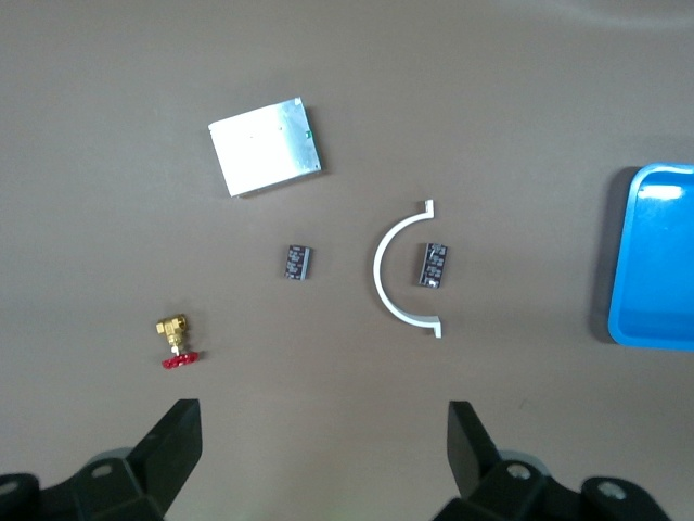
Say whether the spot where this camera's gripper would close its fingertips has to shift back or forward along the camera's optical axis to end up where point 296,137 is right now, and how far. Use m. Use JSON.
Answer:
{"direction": "forward", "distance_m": 0.399}

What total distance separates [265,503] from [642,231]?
28.32 inches

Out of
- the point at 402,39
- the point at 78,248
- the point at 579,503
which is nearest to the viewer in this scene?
the point at 579,503

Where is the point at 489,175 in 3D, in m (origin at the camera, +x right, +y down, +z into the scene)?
(0.201, -0.130, 0.607)

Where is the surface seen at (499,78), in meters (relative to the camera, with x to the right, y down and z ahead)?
(0.210, -0.263, 0.589)

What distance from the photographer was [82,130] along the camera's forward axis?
59.8cm

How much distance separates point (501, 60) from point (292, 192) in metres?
0.349

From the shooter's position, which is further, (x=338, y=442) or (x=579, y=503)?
(x=338, y=442)

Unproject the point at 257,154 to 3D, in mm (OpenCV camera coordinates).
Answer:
(-125, -149, 567)

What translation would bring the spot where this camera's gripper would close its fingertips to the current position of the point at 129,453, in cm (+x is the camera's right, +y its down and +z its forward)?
(-5.1, -1.0, -4.8)

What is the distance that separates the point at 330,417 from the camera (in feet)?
2.152

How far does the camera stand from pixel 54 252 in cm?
62.1

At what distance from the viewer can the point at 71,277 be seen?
0.626m

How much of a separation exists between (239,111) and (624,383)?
2.337 feet

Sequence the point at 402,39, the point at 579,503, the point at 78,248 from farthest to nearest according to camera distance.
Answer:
the point at 78,248 → the point at 402,39 → the point at 579,503

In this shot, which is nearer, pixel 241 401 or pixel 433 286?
pixel 433 286

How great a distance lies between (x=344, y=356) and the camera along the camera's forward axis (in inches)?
25.30

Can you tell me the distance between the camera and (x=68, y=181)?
607mm

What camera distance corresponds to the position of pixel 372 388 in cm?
64.9

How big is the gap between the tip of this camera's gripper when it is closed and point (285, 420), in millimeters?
533

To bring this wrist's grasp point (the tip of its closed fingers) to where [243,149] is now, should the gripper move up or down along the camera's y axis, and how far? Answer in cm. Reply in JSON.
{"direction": "up", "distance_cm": 21.8}

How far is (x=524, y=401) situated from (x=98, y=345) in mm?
665

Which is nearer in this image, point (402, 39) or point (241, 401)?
point (402, 39)

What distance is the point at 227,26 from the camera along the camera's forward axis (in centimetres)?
58.0

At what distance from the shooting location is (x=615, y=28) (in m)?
0.580

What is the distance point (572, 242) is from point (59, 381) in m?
0.811

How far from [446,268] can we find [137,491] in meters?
0.561
